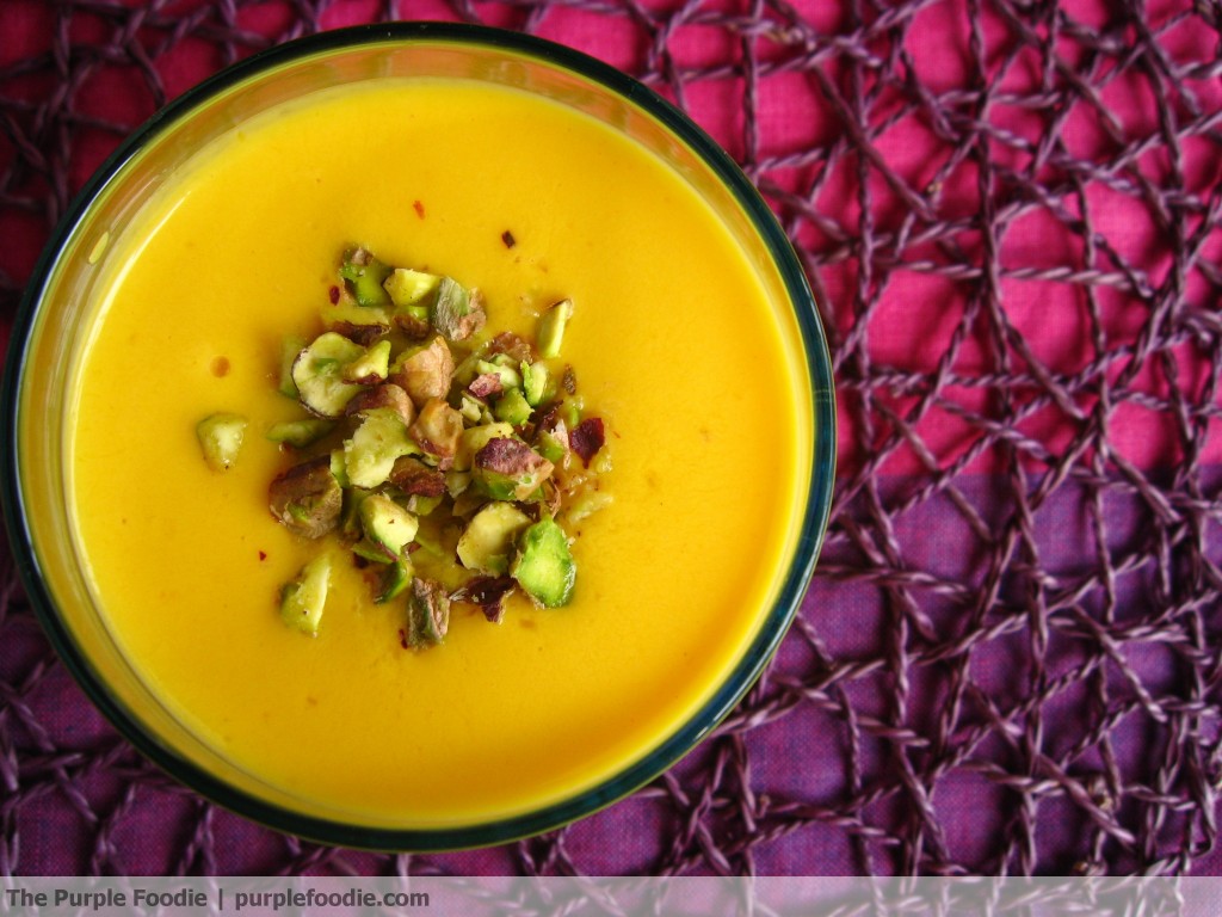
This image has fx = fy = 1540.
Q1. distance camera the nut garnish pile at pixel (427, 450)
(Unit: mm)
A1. Seen from the camera, the nut garnish pile at pixel (427, 450) lies at a depth of 139 millimeters.

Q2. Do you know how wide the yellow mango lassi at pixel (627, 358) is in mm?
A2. The width of the yellow mango lassi at pixel (627, 358) is 69 millimeters.

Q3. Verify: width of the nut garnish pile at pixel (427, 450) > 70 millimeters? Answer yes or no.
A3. No

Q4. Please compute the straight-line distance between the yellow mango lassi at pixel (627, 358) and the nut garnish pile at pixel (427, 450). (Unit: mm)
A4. The 3D distance between the yellow mango lassi at pixel (627, 358) and the nut garnish pile at pixel (427, 450) comes to 20 millimeters.

